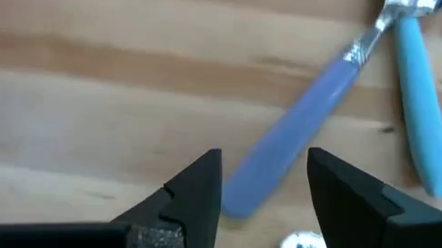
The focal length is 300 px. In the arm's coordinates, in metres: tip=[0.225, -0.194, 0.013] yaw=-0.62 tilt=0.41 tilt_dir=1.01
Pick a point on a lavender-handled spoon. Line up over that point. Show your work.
Lavender-handled spoon: at (306, 119)
Spot straight below the gripper: (262, 153)
Error right in the image ≈ 0.021 m
Error up in the image ≈ 0.016 m
Image right, in the arm's axes = (cos(yaw), sin(yaw)) = (cos(-0.62), sin(-0.62)) = (0.814, -0.581)
Image up, in the arm's axes = (-sin(yaw), cos(yaw)) = (0.581, 0.814)
Move = error right × image right + error up × image up = 0.021 × (0.814, -0.581) + 0.016 × (0.581, 0.814) = (0.026, 0.001) m
New position = tip + move = (0.225, -0.194) + (0.026, 0.001) = (0.251, -0.193) m
Length of the move = √(0.026² + 0.001²) = 0.026 m
Already lined up (within 0.02 m)? 0.026 ≥ 0.02, so no
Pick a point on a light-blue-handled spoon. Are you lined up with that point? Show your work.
Light-blue-handled spoon: at (419, 119)
Spot straight below the gripper: (262, 153)
Error right in the image ≈ 0.072 m
Error up in the image ≈ 0.016 m
Image right, in the arm's axes = (cos(yaw), sin(yaw)) = (cos(-0.62), sin(-0.62)) = (0.814, -0.581)
Image up, in the arm's axes = (-sin(yaw), cos(yaw)) = (0.581, 0.814)
Move = error right × image right + error up × image up = 0.072 × (0.814, -0.581) + 0.016 × (0.581, 0.814) = (0.068, -0.029) m
New position = tip + move = (0.225, -0.194) + (0.068, -0.029) = (0.293, -0.223) m
Length of the move = √(0.068² + (-0.029)²) = 0.074 m
Lined up (within 0.02 m)? 0.074 ≥ 0.02, so no
